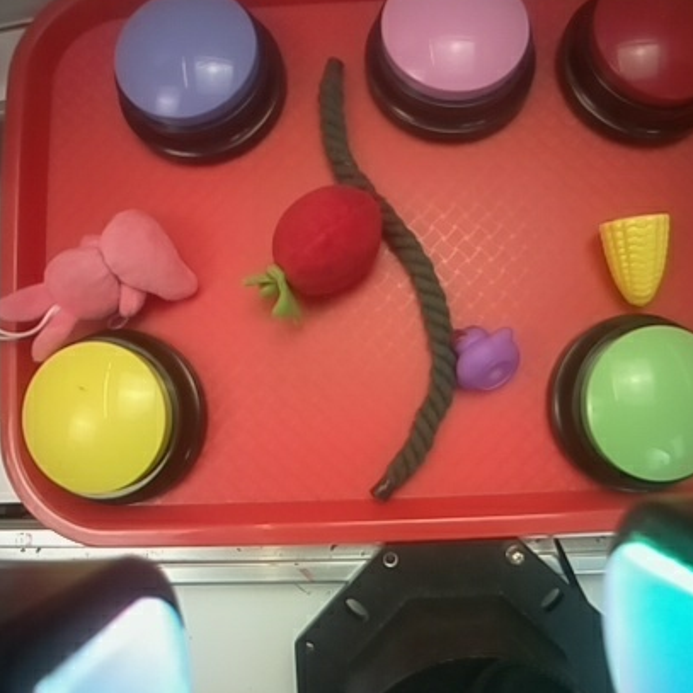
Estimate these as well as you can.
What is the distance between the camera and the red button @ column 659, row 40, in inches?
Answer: 10.7 inches
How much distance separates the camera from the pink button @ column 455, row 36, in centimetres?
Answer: 26.7 centimetres
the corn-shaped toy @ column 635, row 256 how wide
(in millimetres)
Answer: 29 millimetres
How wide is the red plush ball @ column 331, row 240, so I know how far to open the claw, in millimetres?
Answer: 56 millimetres
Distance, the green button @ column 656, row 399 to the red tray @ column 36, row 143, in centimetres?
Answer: 35.0 centimetres
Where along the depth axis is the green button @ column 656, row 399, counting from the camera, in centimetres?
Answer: 26.0 centimetres
